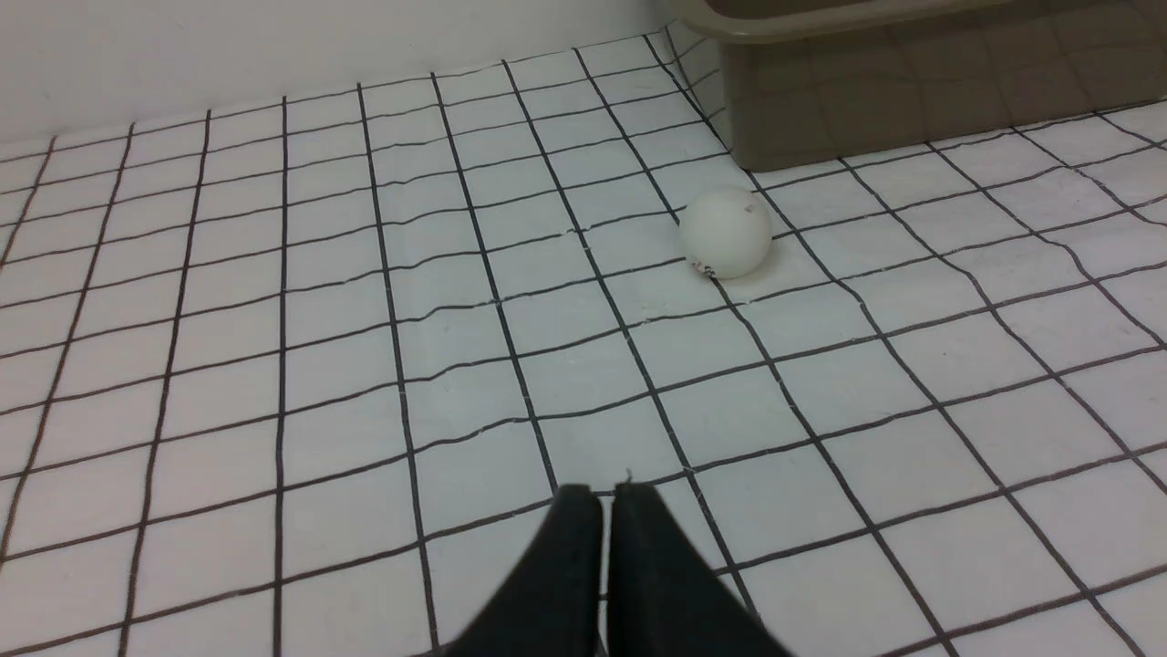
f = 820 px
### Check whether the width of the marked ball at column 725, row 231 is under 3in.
Yes

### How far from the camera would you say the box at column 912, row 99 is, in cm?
40.8

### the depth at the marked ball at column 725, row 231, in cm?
35.6

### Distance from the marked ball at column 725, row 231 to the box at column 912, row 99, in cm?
13.4

